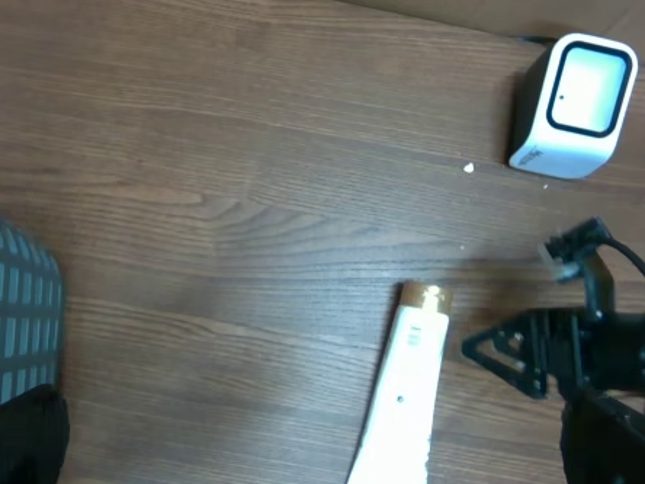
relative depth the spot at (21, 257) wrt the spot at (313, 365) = -5.6 inches.
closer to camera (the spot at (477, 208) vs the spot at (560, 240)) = The spot at (560, 240).
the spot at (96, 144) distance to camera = 19.0 inches.
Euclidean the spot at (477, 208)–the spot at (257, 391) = 11.8 inches.
